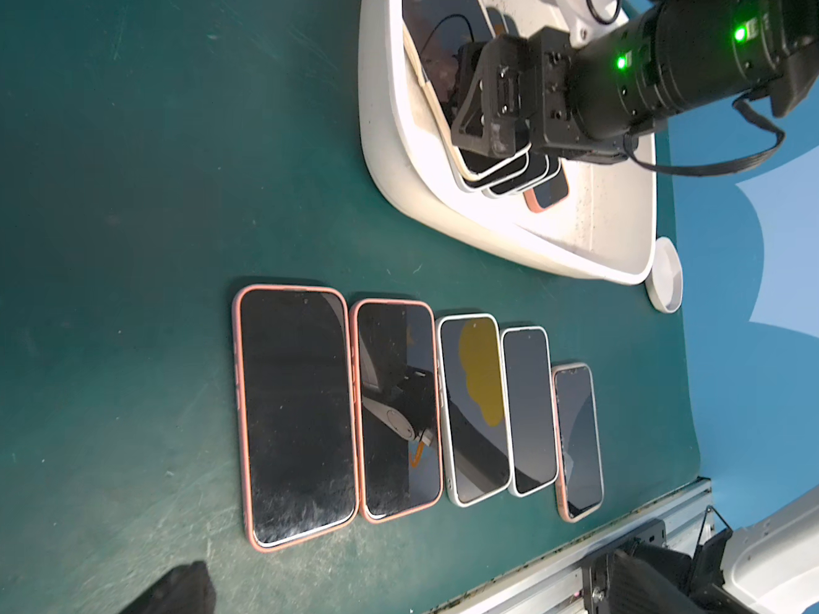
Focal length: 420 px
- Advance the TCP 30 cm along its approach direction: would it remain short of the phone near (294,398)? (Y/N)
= N.
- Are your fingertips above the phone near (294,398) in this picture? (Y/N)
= N.
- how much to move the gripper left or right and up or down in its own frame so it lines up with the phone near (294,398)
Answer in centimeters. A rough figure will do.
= left by 7; down by 6
